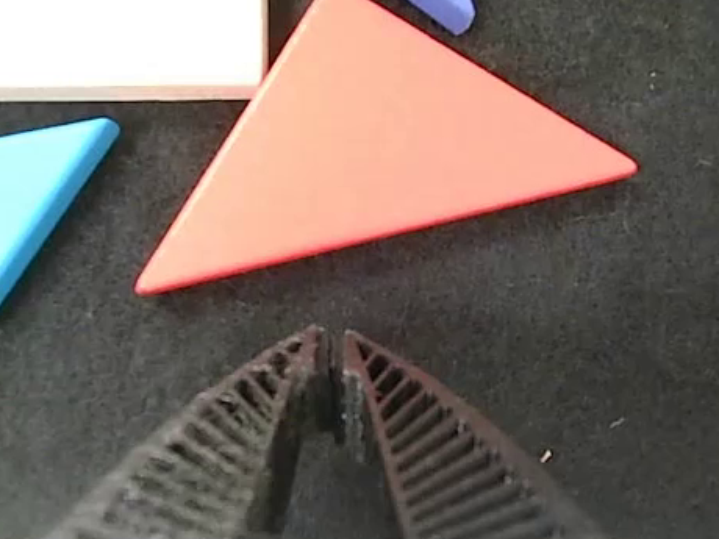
Prompt: Find the distance between the surface at (472, 271) and the camera. Measure in centimetres.
Response: In this image, the depth of the surface at (472, 271) is roughly 13.7 cm.

Prompt: Say how far the surface at (472, 271) is from the surface at (610, 121). Measure in centimetres.
Response: The distance separating the surface at (472, 271) and the surface at (610, 121) is roughly 4.0 cm.

Prompt: Tell me how far into the scene the surface at (483, 402) sits, measured from the camera. Measure in centimetres.
Response: In this image, the depth of the surface at (483, 402) is roughly 13.5 cm.

Prompt: Looking at this photo, what's the depth of the surface at (525, 310), in centimetres?
Response: The range from the camera to the surface at (525, 310) is 13.6 cm.

Prompt: Depth reading at the surface at (682, 100), in centimetres?
Response: The camera is separated from the surface at (682, 100) by 13.8 cm.

